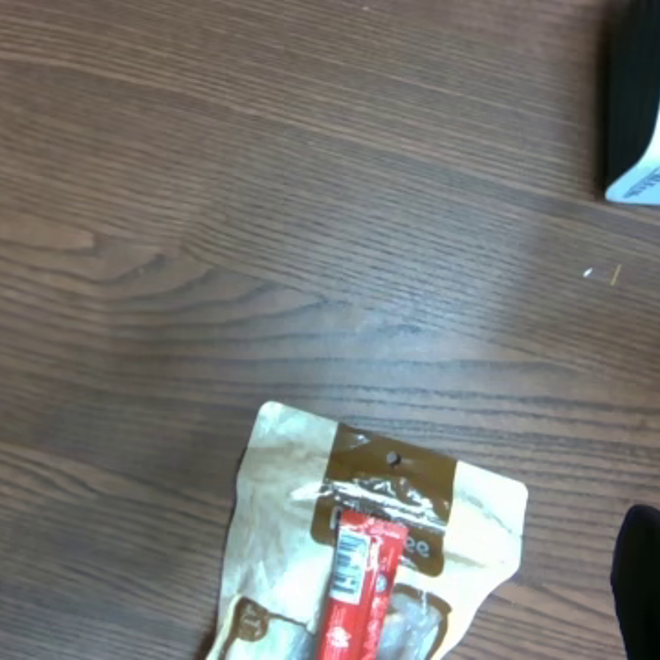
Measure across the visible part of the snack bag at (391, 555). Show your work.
Physical size: about 15.2 cm
Opposite edges: (230, 529), (511, 575)
Size in the image = sqrt((511 - 230)^2 + (575 - 529)^2) = 285 px
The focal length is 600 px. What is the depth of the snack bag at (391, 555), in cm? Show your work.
Depth = focal length * physical size / size in the image = 600 * 15.2 / 285 = 32.0 cm
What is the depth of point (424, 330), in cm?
33.4
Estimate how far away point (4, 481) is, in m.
0.326
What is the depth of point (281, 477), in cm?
31.7
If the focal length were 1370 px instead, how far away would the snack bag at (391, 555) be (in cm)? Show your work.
Depth = focal length * physical size / size in the image = 1370 * 15.2 / 285 = 73.1 cm
